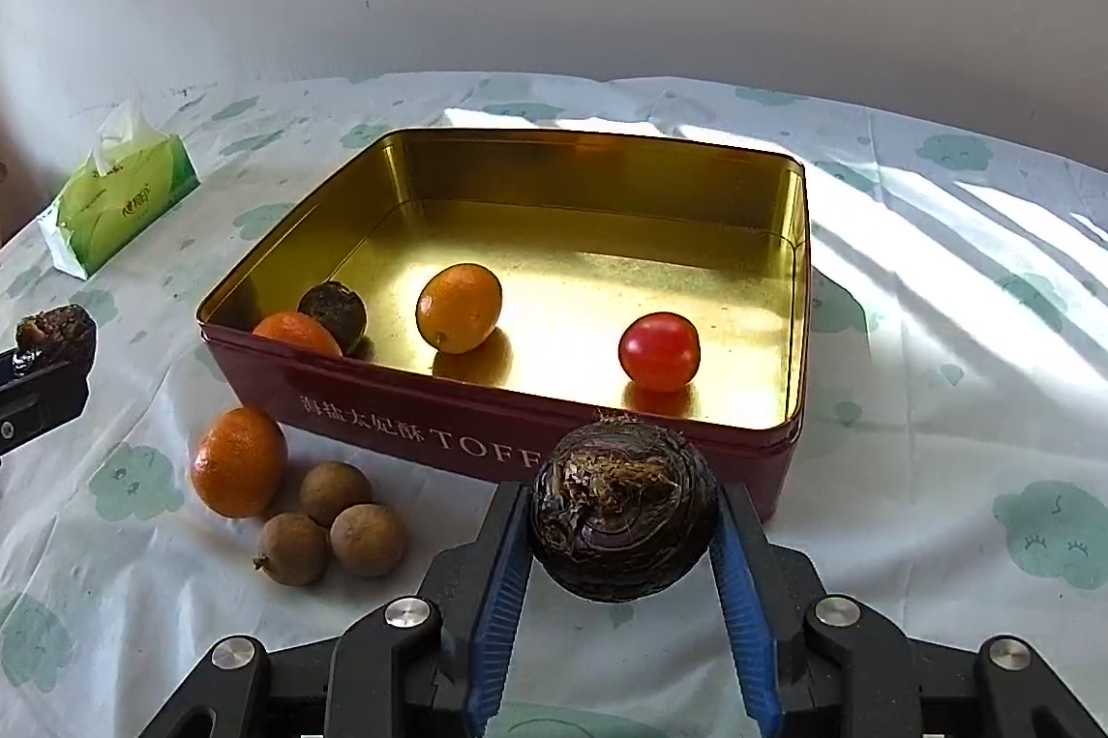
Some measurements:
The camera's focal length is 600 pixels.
* **required jaw opening for the red tomato-like fruit:** 1.2 inches
* **distant one of the green tissue pack, the orange located at 239,460:** the green tissue pack
